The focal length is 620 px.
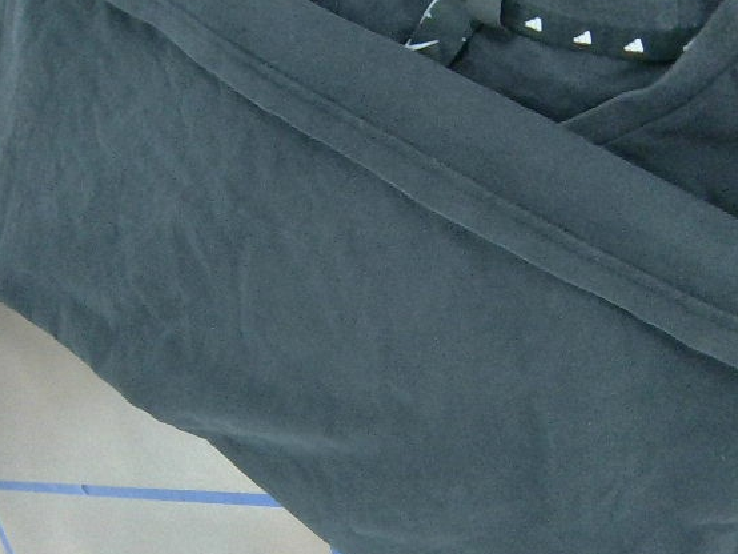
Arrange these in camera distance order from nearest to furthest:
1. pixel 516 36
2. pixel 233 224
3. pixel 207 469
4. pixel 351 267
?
pixel 516 36 → pixel 351 267 → pixel 233 224 → pixel 207 469

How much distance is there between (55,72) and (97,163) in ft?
0.178

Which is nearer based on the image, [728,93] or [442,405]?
[728,93]

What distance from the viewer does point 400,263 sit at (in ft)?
0.985

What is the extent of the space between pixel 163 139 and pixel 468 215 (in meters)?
0.174

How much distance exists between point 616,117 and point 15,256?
38.4 cm

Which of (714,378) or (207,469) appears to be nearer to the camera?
(714,378)

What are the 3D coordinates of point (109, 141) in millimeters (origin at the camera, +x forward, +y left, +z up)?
(350, 146, 76)

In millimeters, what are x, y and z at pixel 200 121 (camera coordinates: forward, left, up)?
(322, 87, 80)

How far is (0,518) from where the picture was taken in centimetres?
56.7

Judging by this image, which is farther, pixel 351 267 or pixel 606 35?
pixel 351 267

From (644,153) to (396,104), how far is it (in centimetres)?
10.4

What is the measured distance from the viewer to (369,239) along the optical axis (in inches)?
11.89

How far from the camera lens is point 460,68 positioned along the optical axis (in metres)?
0.260

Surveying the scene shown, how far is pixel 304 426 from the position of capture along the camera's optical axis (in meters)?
0.361

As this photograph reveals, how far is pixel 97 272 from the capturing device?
0.390 meters

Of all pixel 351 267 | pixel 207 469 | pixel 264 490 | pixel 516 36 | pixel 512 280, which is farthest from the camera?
pixel 207 469

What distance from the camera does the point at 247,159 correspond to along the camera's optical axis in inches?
12.48

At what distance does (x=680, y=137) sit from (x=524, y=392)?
0.435 feet

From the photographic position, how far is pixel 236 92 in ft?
1.008

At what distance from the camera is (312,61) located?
0.915 ft

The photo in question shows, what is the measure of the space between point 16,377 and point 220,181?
275mm

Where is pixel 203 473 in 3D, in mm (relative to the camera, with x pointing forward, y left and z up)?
(425, 114, -135)
